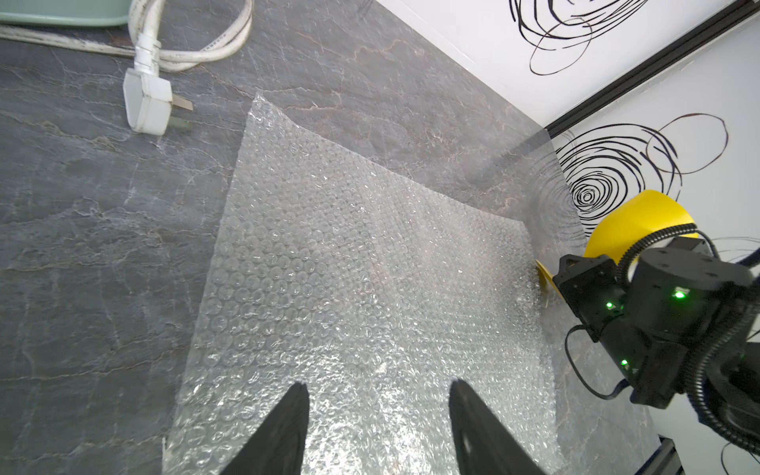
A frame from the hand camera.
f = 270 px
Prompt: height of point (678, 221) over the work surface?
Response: It's 17.3 centimetres up.

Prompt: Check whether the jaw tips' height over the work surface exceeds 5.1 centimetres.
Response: Yep.

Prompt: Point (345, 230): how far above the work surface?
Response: Its height is 0.0 centimetres.

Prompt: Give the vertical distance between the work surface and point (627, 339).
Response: Its height is 10.9 centimetres.

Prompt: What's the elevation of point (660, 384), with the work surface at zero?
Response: It's 12.4 centimetres up.

